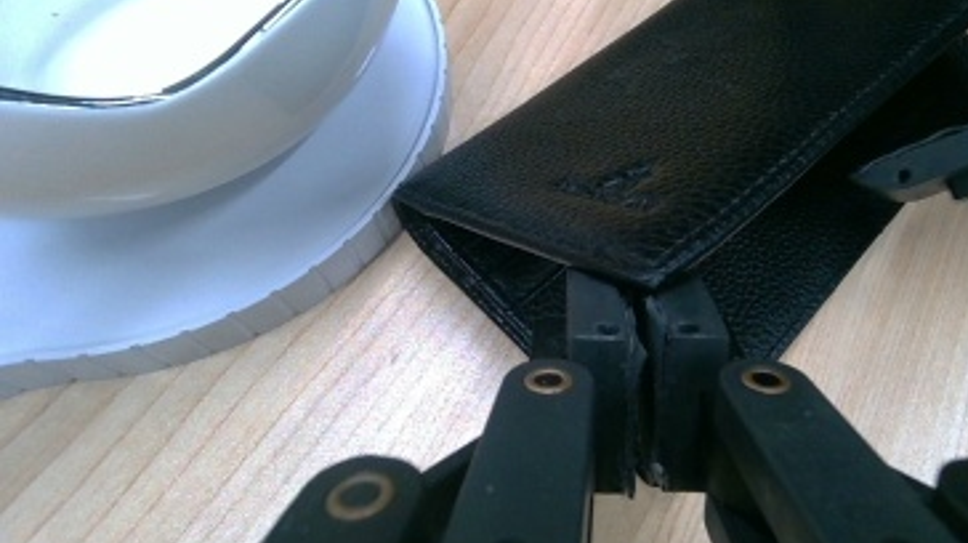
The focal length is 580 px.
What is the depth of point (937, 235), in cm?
17.7
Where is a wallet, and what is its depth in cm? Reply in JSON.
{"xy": [663, 171], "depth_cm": 10.1}
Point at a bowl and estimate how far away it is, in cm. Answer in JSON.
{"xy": [190, 43], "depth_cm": 15.5}
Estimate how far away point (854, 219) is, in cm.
16.9
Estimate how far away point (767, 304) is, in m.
0.149
